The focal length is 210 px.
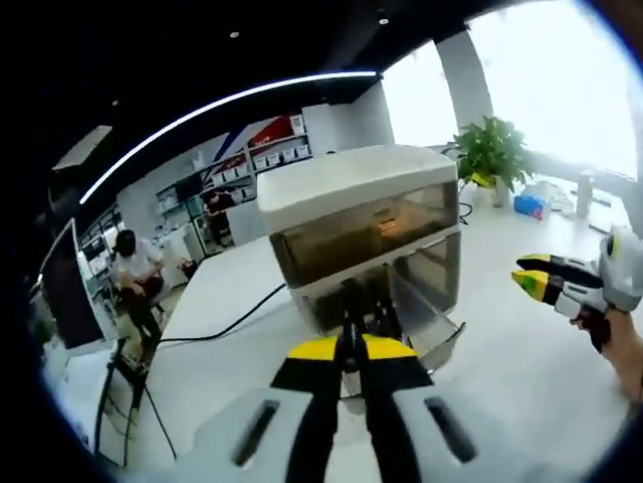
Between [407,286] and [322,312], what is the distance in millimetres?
105

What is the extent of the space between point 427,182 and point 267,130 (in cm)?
527.9

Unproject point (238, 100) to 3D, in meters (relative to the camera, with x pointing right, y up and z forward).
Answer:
(-2.051, 2.904, 2.995)

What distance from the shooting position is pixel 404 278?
0.246 meters

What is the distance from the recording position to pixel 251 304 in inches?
17.90

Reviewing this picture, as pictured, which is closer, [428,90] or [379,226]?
[379,226]

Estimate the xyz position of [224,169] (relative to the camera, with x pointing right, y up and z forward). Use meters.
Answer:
(-2.805, 1.869, 4.164)

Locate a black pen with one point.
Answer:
(349, 320)

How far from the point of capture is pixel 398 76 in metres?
2.699

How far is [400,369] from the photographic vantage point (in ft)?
0.238

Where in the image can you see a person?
(133, 274)

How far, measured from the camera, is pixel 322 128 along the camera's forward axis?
15.178 ft

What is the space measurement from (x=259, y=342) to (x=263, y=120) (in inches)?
209.78

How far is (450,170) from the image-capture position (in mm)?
219

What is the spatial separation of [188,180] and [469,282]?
4002 millimetres

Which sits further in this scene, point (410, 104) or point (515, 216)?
point (410, 104)

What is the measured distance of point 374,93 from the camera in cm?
358.9

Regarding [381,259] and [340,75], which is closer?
[381,259]

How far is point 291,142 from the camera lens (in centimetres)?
454.0
